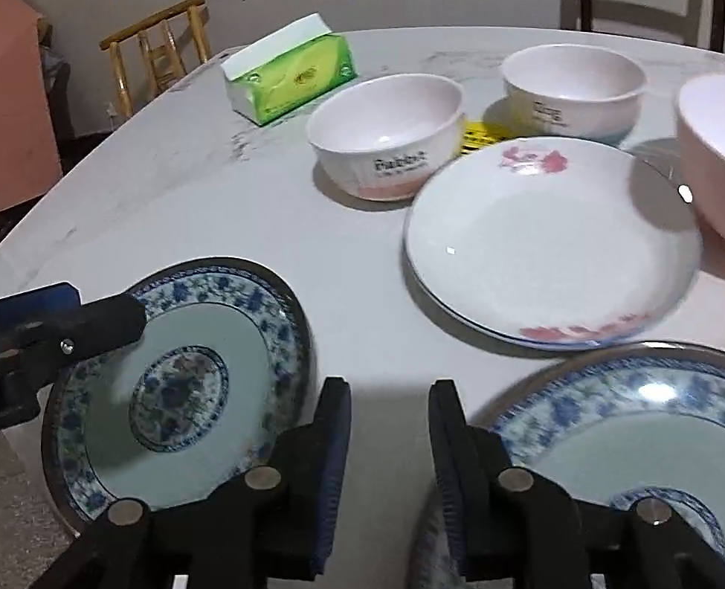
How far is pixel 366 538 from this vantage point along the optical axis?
0.182 metres

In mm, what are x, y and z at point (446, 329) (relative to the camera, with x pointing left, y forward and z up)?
(-45, 245, -19)

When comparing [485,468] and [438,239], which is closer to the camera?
[485,468]

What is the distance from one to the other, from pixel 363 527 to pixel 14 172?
91.48 inches

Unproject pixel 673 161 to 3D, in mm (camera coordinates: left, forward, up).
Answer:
(-239, 282, 100)

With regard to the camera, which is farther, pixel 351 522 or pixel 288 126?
pixel 288 126

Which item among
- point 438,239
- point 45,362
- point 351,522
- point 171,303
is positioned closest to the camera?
point 45,362

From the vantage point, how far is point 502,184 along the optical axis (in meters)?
0.294

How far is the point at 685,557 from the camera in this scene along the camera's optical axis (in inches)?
2.03

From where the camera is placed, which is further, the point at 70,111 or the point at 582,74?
the point at 70,111

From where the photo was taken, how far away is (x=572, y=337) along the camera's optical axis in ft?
0.666

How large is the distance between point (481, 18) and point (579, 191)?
0.988m

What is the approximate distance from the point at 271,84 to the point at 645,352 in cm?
43.4

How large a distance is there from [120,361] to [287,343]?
13.6 cm

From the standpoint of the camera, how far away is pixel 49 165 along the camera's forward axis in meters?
1.802

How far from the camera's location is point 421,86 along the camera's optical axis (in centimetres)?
32.6

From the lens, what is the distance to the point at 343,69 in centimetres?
48.5

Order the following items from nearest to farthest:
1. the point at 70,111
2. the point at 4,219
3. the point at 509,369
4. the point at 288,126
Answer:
the point at 509,369 → the point at 288,126 → the point at 4,219 → the point at 70,111

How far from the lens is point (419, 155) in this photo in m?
0.271

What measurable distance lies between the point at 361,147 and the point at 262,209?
0.314 feet

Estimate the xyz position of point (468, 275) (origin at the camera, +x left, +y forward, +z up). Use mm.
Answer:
(-62, 264, 11)

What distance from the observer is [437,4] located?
102.1 cm

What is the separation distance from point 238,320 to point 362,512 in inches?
5.55
